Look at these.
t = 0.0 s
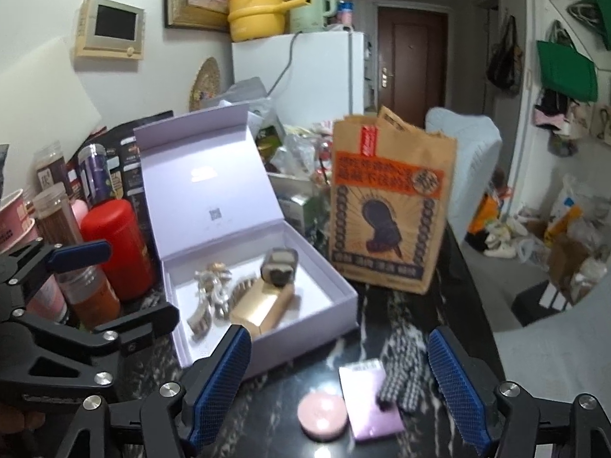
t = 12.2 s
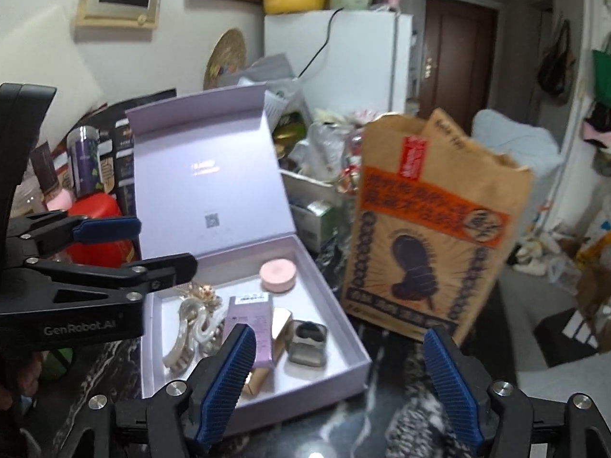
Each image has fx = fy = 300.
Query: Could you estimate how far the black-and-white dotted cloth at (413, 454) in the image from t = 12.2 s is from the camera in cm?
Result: 20.9 centimeters
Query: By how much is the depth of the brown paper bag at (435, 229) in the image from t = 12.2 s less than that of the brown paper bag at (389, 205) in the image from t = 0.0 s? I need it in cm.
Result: 11.5 centimeters
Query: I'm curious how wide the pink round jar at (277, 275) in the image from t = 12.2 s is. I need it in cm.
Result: 5.1 centimeters
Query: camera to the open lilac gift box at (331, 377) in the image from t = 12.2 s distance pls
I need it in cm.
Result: 24.6 centimeters
